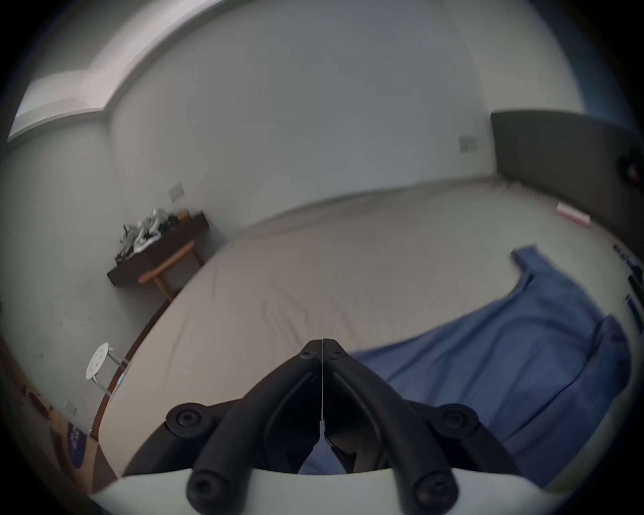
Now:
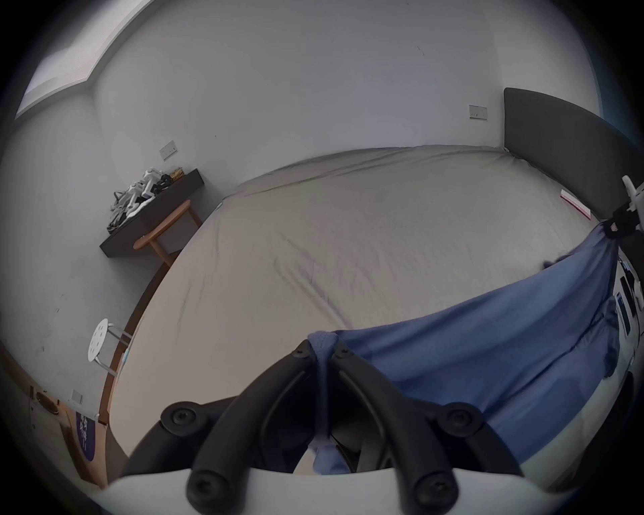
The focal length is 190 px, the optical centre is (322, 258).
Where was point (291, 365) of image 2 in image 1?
on the gripper
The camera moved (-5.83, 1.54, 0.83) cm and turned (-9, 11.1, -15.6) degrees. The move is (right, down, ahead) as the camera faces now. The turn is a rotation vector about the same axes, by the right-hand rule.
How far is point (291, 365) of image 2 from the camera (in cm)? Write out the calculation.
Same point in image 1: it moves with the camera, so can't triangulate
Estimated depth: about 8.0 cm
